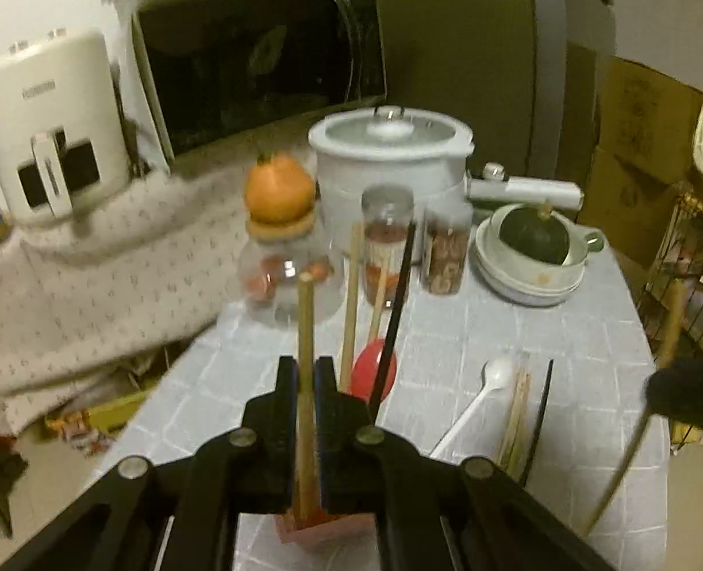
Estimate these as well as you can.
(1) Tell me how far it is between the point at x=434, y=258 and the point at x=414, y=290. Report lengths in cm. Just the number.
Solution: 6.0
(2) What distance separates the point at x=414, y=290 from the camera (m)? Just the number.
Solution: 0.475
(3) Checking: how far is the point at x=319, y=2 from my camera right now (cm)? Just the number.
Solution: 44.9
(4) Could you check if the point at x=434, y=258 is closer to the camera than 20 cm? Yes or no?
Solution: No
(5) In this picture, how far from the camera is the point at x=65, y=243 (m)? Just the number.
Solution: 0.403
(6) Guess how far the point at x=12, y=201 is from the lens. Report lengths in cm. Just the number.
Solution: 34.2
